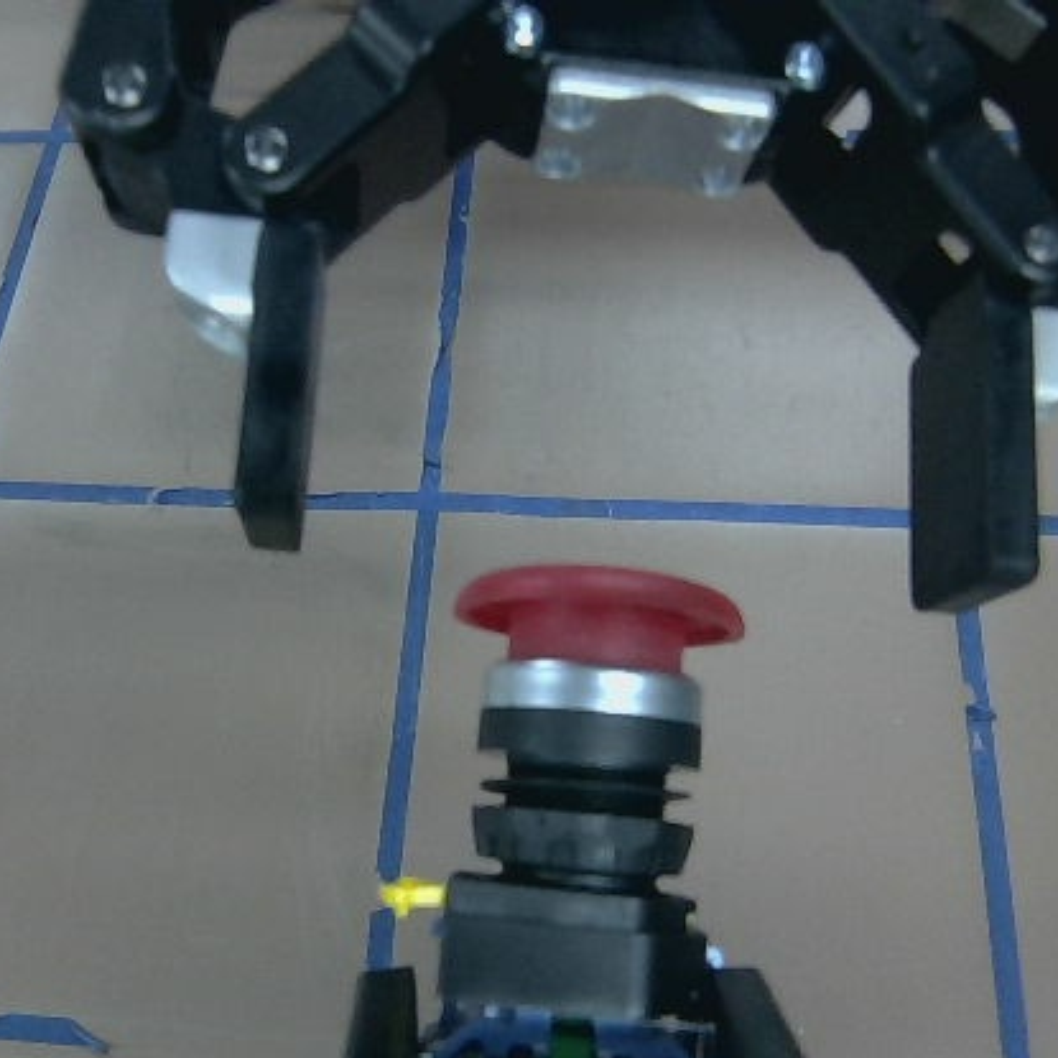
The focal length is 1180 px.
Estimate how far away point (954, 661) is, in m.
0.51
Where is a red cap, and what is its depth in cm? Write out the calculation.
Position in the image: (579, 613)
Endpoints: (457, 604), (744, 628)
Span in pixels = sqrt((744 - 457)**2 + (628 - 604)**2) = 288 px
Actual span ~ 3.6 cm
Depth = focal length * actual span / span in pixels = 1180 * 3.6 / 288 = 14.8 cm
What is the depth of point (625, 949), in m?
0.14
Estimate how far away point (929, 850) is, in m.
0.47
